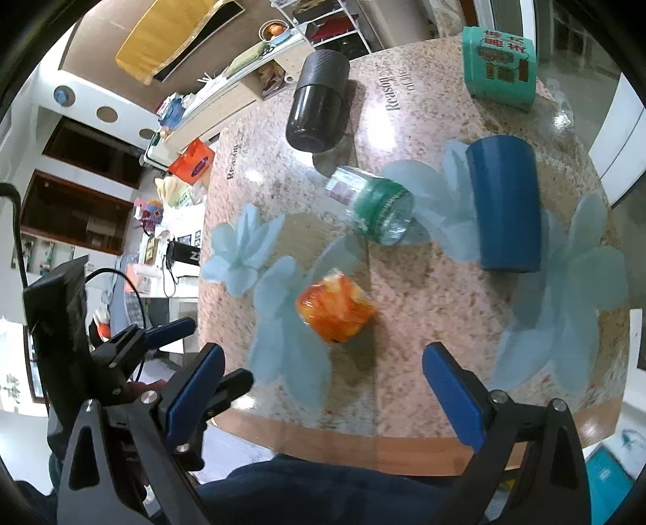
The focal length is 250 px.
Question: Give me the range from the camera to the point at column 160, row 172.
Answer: Roughly 242 cm.

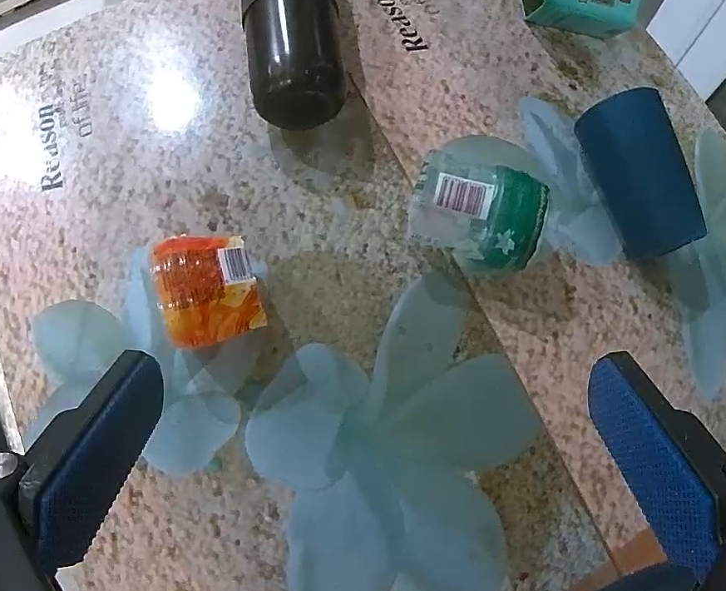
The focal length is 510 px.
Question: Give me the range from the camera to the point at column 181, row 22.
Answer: Roughly 38 cm.

